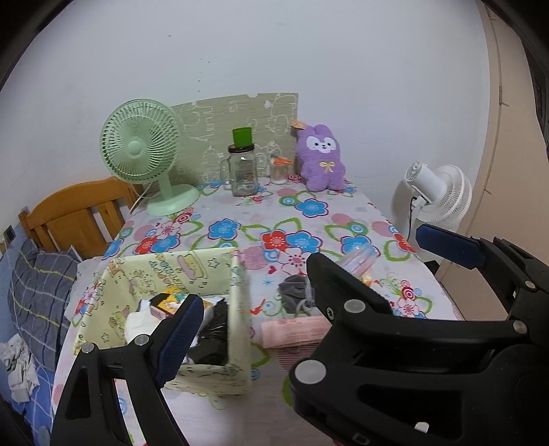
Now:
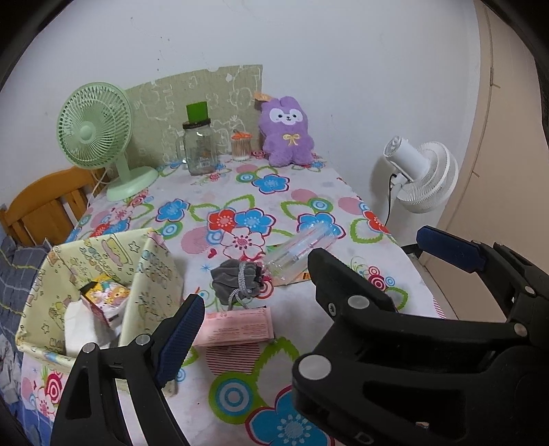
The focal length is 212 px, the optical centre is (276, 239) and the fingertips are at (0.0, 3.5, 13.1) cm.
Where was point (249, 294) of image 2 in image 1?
[313, 303]
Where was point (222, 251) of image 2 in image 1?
[281, 268]
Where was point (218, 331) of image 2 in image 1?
[289, 334]
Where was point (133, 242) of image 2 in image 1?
[213, 259]
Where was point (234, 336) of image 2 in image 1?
[304, 338]
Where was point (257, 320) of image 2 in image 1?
[323, 324]
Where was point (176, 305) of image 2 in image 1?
[249, 314]
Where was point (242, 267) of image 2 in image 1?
[308, 281]
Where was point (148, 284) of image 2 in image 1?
[241, 295]
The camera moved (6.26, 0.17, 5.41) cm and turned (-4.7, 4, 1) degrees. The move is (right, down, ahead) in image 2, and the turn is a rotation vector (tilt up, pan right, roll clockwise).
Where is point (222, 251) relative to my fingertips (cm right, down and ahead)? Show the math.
Same point in image 1: (281, 268)
Lens distortion: small
With the camera's turn undone = (281, 268) rotated by (4.7, -4, -1) degrees = (267, 250)
Parallax in x = 267 - 222 = 45 px
Pixels from centre = 267 - 276 = -9 px
Depth = (focal length * move right - pixels from centre * move ahead) / parallax = (212 * 6.26 - (-9) * 5.41) / 45 = (1327.12 - (-48.69)) / 45 = 1375.81 / 45 = 30.6 cm
Right of the camera ~ -8.0 cm
Down from the camera ~ 1.8 cm
Offset = (right, down, depth) - fingertips = (-8.0, 1.8, 30.6) - (0.0, 3.5, 13.1) = (-8.0, -1.7, 17.5) cm
If I closed now, would that point be between the fingertips? no
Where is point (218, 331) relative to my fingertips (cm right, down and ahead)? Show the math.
Same point in image 1: (289, 334)
Lens distortion: too large to triangulate
Depth by eye ~ 20.2 cm
Right of the camera ~ -6.2 cm
Down from the camera ~ 9.7 cm
Offset = (right, down, depth) - fingertips = (-6.2, 9.7, 20.2) - (0.0, 3.5, 13.1) = (-6.2, 6.2, 7.1) cm
If I closed now, would that point be between the fingertips? no
